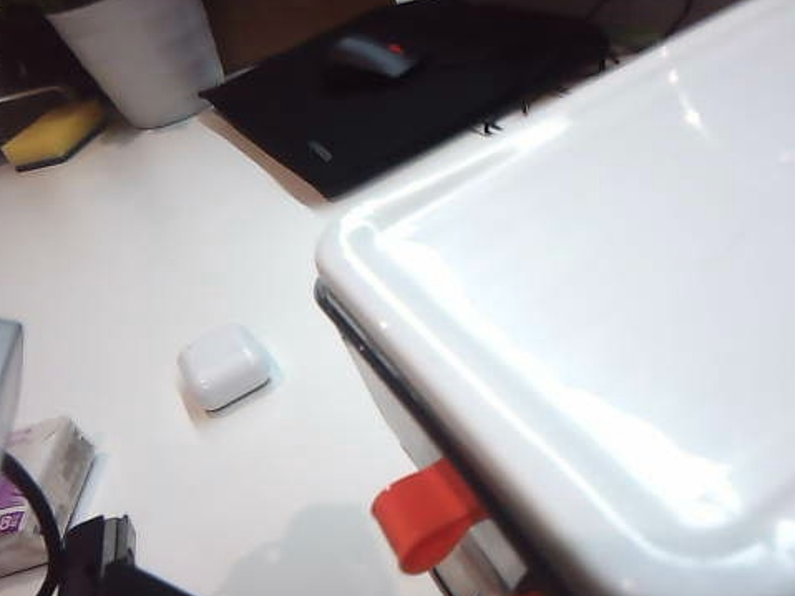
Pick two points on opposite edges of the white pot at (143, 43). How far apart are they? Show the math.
True size ≈ 13.3 cm
Edges: (92, 76), (209, 30)
Size in pixels = √((209 − 92)² + (76 − 30)²) = 126 px
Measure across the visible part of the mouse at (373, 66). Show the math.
True size ≈ 4.1 cm
Edges: (372, 83), (376, 36)
Size in pixels = √((376 − 372)² + (83 − 36)²) = 47 px
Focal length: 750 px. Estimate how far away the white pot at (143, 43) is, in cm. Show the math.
Depth = focal length × true size / size in pixels = 750 × 13.3 / 126 = 79.2 cm
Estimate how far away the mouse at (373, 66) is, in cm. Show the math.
Depth = focal length × true size / size in pixels = 750 × 4.1 / 47 = 65.4 cm
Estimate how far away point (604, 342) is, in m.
0.118
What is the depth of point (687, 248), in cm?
13.2
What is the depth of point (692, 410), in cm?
10.1
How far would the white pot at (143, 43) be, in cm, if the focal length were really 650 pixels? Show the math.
Depth = focal length × true size / size in pixels = 650 × 13.3 / 126 = 68.6 cm
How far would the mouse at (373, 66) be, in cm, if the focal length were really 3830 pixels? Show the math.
Depth = focal length × true size / size in pixels = 3830 × 4.1 / 47 = 334.1 cm
